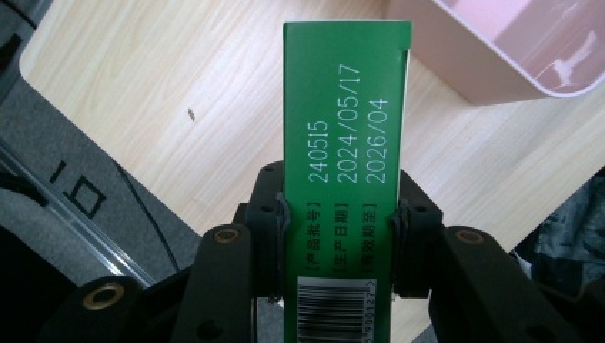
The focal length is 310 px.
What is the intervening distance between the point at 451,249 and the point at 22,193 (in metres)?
1.489

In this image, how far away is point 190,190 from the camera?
0.385 m

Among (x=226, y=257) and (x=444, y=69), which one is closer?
(x=226, y=257)

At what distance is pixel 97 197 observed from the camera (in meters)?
1.117

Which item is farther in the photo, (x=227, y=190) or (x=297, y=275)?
(x=227, y=190)

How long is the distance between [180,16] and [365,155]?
1.203 ft

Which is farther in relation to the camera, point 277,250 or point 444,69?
point 444,69

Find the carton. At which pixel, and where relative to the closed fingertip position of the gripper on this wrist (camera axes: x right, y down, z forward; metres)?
(346, 143), offset (0.001, -0.014, -0.037)

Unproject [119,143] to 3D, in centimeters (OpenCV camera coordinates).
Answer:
(-23.1, -3.5, 38.8)

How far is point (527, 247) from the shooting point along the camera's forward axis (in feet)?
1.288

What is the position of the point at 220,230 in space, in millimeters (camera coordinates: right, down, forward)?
(-20, 14, 75)

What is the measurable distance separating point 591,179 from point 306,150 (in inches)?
18.31

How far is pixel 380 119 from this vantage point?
0.075 meters

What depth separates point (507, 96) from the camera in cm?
25.3

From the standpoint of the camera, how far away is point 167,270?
111.8cm

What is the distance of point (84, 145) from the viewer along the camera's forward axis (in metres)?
1.096

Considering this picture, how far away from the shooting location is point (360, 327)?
0.084 metres

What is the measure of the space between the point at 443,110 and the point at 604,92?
0.516ft
